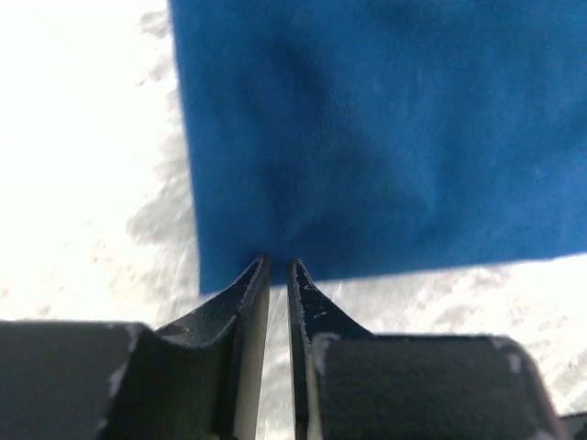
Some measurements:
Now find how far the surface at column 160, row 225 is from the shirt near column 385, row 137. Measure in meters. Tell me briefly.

That's roughly 0.099m.

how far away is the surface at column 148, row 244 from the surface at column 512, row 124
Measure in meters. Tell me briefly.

Best guess: 0.166m.

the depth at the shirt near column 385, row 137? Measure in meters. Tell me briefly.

It's 0.149m away.

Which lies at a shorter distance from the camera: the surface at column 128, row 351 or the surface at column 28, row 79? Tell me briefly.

The surface at column 128, row 351 is in front.

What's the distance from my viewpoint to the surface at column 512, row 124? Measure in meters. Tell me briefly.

The surface at column 512, row 124 sits about 0.159m away.

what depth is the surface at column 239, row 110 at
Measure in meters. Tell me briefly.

Estimated at 0.129m.

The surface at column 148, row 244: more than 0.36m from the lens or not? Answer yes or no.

No.

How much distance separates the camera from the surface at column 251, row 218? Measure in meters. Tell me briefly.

About 0.152m.

